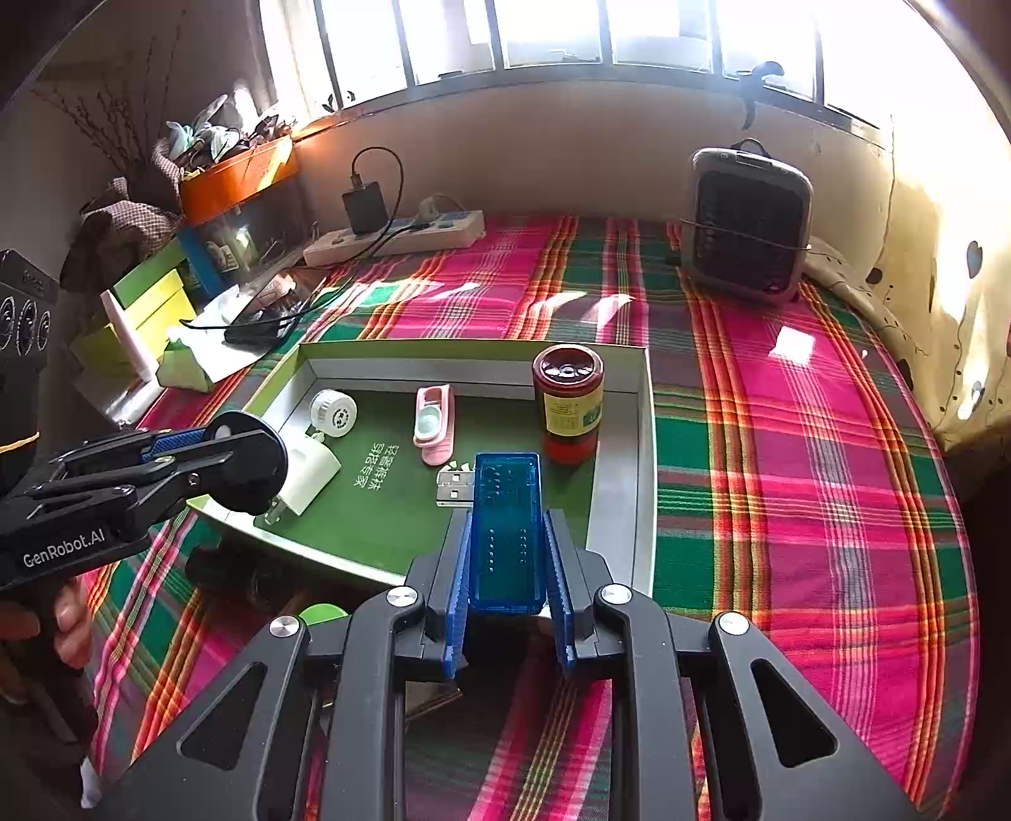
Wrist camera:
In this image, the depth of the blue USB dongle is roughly 12.0 cm.
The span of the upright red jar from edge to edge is 2.8 cm.
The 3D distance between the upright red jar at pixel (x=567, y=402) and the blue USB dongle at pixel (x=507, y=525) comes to 6.5 cm.
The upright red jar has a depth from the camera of 16.3 cm.
